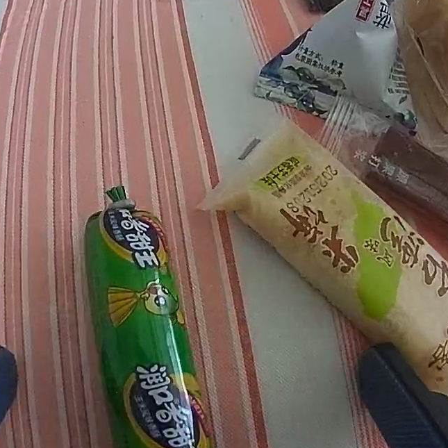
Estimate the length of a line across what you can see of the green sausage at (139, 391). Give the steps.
Physical size ≈ 2.1 cm
Opposite edges: (107, 399), (198, 378)
Size in pixels = √((198 − 107)² + (399 − 378)²) = 93 px
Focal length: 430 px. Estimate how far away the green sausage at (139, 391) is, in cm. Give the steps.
Depth = focal length × physical size / size in pixels = 430 × 2.1 / 93 = 9.7 cm
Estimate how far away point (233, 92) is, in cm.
15.0
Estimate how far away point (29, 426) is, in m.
0.107
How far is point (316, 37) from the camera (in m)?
0.128
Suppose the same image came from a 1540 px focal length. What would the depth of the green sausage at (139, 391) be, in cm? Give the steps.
Depth = focal length × physical size / size in pixels = 1540 × 2.1 / 93 = 34.8 cm
